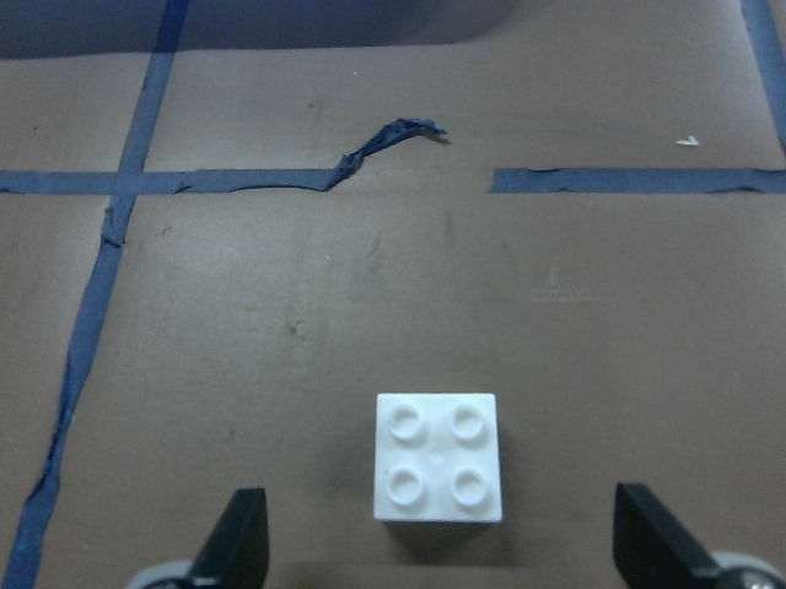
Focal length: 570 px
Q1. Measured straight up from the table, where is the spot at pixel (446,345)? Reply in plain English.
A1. It's 0 millimetres up.

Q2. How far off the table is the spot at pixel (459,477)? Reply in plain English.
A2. Its height is 21 millimetres.

